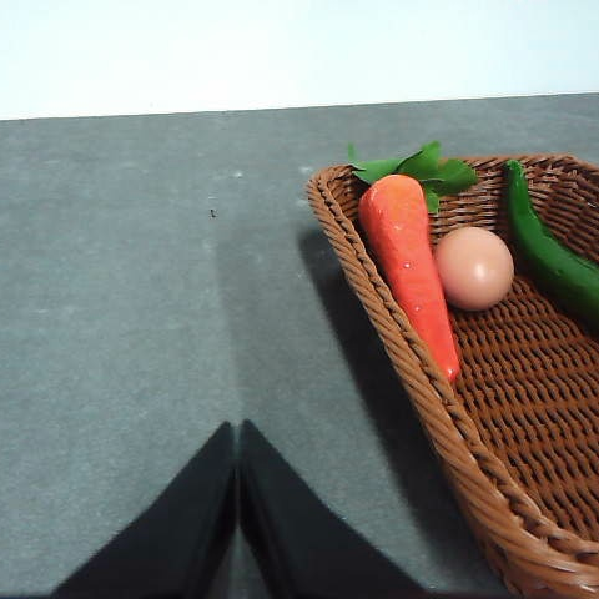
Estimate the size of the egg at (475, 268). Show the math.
Actual size ≈ 5.0 cm
Edges: (463, 228), (487, 307)
Size in pixels = √((487 − 463)² + (307 − 228)²) = 83 px
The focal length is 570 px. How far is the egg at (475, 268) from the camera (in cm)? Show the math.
Depth = focal length × actual size / size in pixels = 570 × 5.0 / 83 = 34.3 cm
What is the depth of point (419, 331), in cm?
28.5
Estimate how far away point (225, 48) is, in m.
0.68
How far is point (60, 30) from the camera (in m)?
0.65
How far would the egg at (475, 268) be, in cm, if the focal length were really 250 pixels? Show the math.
Depth = focal length × actual size / size in pixels = 250 × 5.0 / 83 = 15.1 cm
